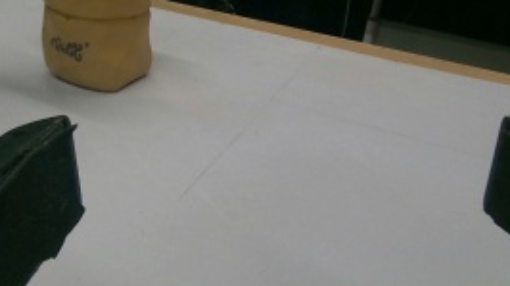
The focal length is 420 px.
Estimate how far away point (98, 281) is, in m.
0.18
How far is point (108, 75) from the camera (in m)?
0.31
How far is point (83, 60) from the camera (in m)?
0.31
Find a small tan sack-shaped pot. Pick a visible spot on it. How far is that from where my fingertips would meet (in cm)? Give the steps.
Where the fingertips would meet: pixel (279, 143), depth: about 11.2 cm
Small tan sack-shaped pot: pixel (96, 47), depth: about 30.1 cm
Forward = object depth - fingertip depth = 30.1 - 11.2 = 18.9 cm
Right of the fingertips: about -11.7 cm
Down from the fingertips: about -5.8 cm
Distance = sqrt(forward^2 + right^2 + down^2) = sqrt(18.9^2 + (-11.7)^2 + (-5.8)^2) = 23.0 cm
